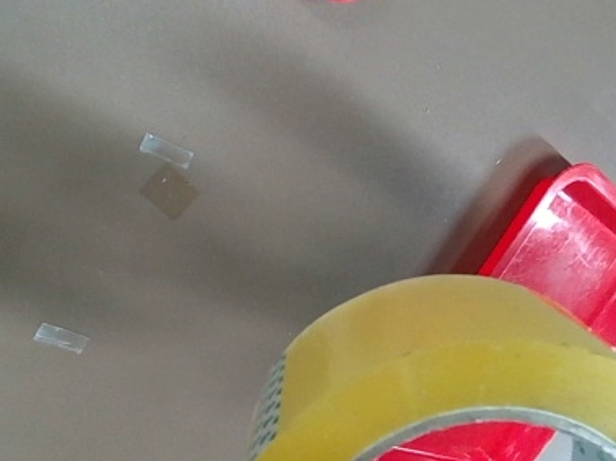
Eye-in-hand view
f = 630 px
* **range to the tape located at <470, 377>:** 0.115 meters
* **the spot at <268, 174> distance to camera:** 0.407 meters
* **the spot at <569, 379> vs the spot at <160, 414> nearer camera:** the spot at <569, 379>
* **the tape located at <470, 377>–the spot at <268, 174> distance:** 0.304 meters
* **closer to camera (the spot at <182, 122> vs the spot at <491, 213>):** the spot at <182, 122>
